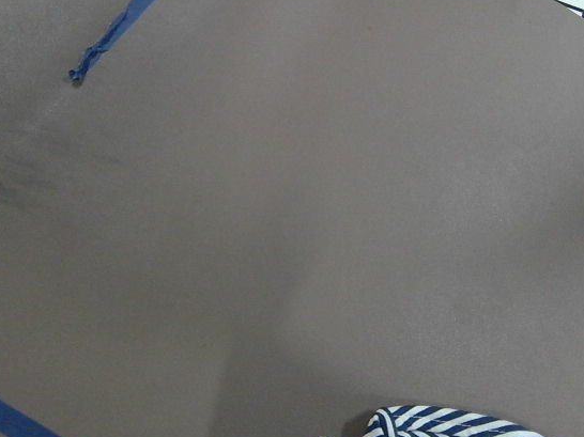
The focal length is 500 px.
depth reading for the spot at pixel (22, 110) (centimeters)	25.0
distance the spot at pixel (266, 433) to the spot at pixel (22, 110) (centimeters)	19.9
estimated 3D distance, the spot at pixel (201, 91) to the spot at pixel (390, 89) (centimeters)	11.6
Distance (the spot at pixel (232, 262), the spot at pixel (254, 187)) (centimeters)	4.3
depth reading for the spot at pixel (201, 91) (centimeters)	27.7
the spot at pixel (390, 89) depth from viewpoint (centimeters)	30.7
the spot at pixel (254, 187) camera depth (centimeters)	26.4
